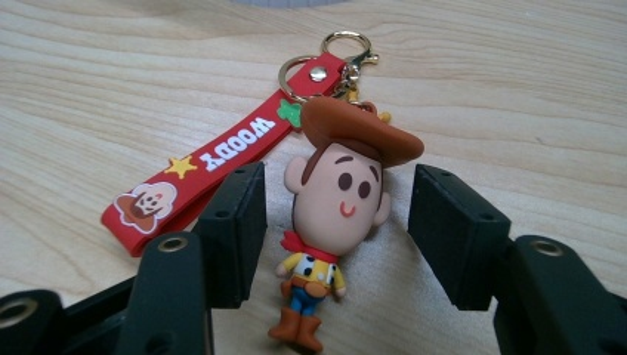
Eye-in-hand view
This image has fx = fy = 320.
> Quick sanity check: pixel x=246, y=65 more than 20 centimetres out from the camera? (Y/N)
N.
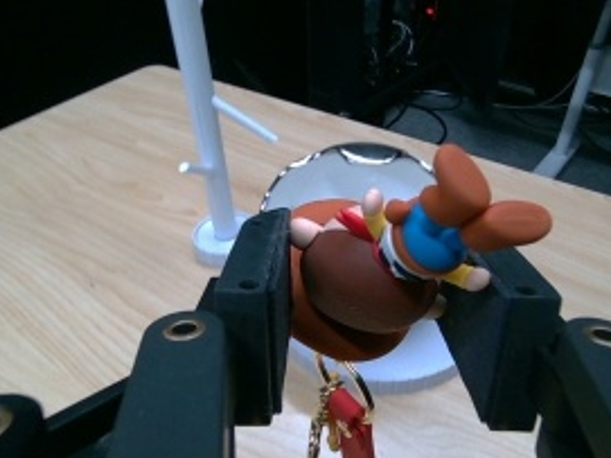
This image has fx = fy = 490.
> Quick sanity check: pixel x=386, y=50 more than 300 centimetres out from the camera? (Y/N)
N.
